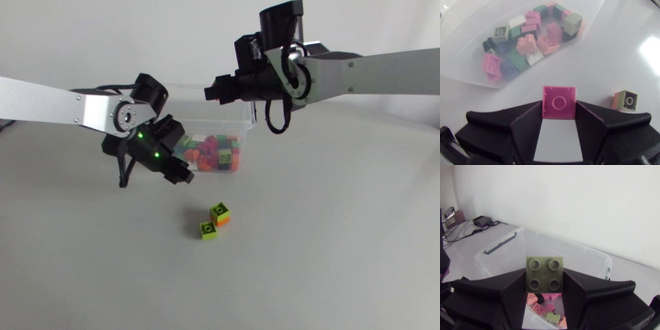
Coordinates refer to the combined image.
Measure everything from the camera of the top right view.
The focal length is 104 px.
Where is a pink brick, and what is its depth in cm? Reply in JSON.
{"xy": [559, 102], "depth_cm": 9.4}
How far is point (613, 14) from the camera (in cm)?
26.4
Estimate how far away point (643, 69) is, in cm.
20.1
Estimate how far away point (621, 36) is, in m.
0.23
